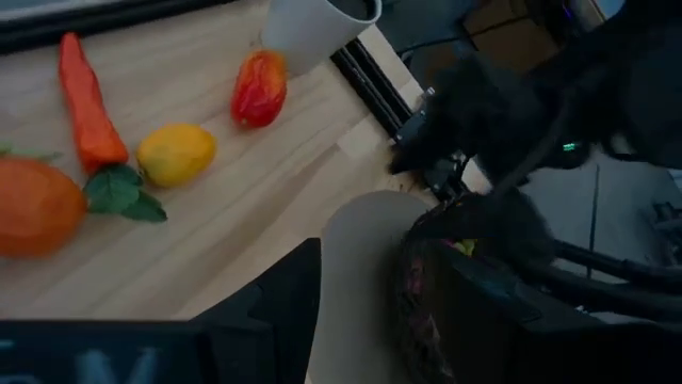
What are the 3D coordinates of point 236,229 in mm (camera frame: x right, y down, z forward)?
(-119, 38, 381)

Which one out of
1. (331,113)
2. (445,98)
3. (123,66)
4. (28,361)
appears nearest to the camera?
(28,361)

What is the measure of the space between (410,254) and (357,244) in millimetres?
87

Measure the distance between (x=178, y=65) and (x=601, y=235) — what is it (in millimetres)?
4269

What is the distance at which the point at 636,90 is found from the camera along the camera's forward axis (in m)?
0.18

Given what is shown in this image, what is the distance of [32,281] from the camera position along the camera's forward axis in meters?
0.27

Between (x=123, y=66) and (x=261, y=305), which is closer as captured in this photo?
(x=261, y=305)

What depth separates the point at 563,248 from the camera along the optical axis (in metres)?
0.56

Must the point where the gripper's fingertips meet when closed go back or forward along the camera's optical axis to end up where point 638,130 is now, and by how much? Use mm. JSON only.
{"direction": "forward", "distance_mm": 74}

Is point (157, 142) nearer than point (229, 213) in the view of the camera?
Yes

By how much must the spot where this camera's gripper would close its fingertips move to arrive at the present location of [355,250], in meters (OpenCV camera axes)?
(0.006, 0.056, 0.364)

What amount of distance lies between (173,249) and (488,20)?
2.32 meters

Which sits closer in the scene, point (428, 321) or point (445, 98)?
point (445, 98)

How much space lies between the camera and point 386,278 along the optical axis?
0.49 meters

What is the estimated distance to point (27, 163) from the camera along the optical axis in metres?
0.24

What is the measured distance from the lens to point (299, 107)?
1.639 ft

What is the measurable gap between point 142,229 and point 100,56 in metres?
0.19

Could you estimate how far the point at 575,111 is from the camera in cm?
22.8

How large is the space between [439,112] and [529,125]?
0.08 meters

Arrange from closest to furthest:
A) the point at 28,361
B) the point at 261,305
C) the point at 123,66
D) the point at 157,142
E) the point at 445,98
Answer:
the point at 28,361, the point at 261,305, the point at 445,98, the point at 157,142, the point at 123,66

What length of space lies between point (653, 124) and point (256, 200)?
35.3 cm

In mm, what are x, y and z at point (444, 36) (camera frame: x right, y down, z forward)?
(667, -1042, 2258)

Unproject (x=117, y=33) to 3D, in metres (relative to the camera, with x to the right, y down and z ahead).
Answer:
(-0.246, -0.176, 0.372)

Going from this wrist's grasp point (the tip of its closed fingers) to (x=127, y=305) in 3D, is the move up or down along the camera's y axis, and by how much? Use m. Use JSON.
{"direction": "down", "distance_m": 0.077}

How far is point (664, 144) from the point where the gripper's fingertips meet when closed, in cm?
17.5

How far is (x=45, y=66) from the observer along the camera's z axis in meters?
0.32

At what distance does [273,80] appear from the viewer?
41.5 centimetres
